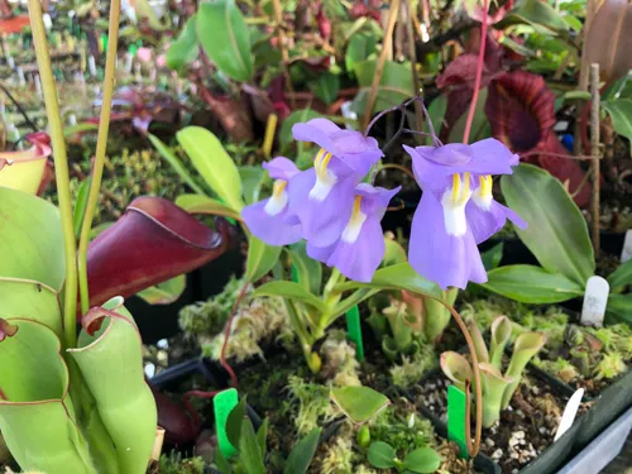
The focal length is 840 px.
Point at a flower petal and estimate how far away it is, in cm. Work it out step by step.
Location: (443, 249)
Edges: (416, 211), (467, 285)
Span in the image = sqrt((467 - 416)^2 + (285 - 211)^2) = 90 px
Real span ≈ 2.7 cm
Distance from the camera = focal length * real span / span in the image = 840 * 2.7 / 90 = 25.2 cm
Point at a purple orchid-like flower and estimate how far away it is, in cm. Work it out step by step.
Location: (458, 209)
Edges: (441, 287), (472, 144)
Span in the image = sqrt((472 - 441)^2 + (287 - 144)^2) = 146 px
Real span ≈ 4.4 cm
Distance from the camera = focal length * real span / span in the image = 840 * 4.4 / 146 = 25.3 cm
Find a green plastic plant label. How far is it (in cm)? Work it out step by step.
Location: (456, 420)
Edges: (453, 386), (461, 456)
Span in the image = sqrt((461 - 453)^2 + (456 - 386)^2) = 70 px
Real span ≈ 2.6 cm
Distance from the camera = focal length * real span / span in the image = 840 * 2.6 / 70 = 31.2 cm
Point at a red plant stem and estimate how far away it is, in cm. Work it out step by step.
Location: (228, 335)
Edges: (233, 386), (245, 282)
Span in the image = sqrt((245 - 233)^2 + (386 - 282)^2) = 105 px
Real span ≈ 4.1 cm
Distance from the camera = focal length * real span / span in the image = 840 * 4.1 / 105 = 32.8 cm
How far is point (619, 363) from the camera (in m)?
0.353
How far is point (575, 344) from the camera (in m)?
0.365
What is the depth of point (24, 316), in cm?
25.6
